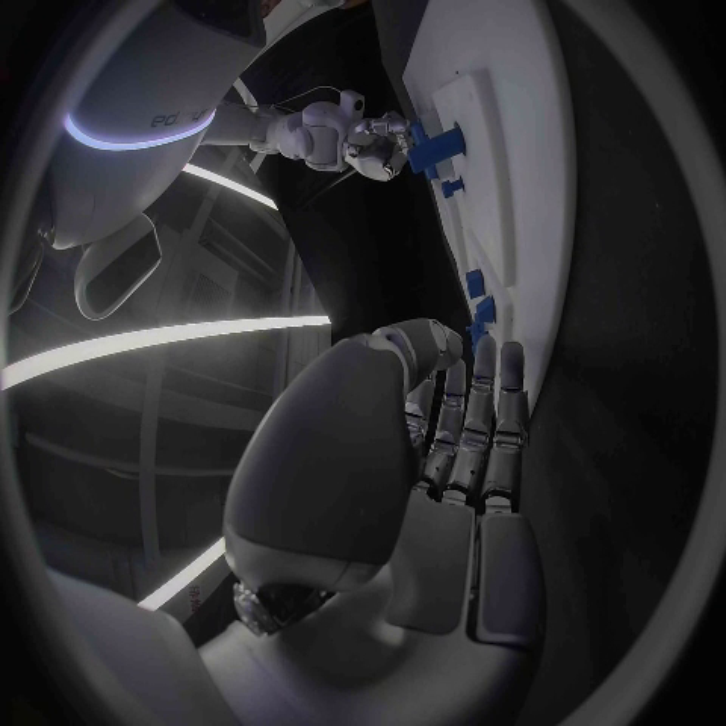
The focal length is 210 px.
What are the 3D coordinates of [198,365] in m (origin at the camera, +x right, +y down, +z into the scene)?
(-1.590, 0.007, 1.579)

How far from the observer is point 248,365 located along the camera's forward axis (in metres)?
2.09

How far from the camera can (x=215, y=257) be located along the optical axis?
1732mm

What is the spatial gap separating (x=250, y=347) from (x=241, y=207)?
1458 mm

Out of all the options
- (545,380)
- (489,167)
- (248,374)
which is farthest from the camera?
(248,374)

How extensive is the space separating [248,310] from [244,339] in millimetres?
274

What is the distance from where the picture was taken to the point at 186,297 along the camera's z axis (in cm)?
144.5

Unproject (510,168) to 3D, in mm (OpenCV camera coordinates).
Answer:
(74, -79, 70)

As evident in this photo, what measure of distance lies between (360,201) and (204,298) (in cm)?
167.3

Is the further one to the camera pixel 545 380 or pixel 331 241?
pixel 331 241

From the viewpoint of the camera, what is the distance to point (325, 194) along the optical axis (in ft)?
3.67

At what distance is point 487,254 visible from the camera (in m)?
0.14

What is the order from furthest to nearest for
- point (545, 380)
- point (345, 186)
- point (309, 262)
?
point (309, 262), point (345, 186), point (545, 380)

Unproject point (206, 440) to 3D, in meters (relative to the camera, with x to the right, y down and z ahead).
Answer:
(-1.450, 0.561, 1.492)

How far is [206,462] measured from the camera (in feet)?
4.70

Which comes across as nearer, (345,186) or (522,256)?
(522,256)

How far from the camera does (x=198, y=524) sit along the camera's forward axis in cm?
123.8

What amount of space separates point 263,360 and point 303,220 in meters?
1.47

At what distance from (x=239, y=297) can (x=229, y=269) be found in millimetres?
280

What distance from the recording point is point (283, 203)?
4.097 feet

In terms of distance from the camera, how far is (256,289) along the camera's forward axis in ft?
7.26

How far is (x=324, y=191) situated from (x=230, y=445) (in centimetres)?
194.1
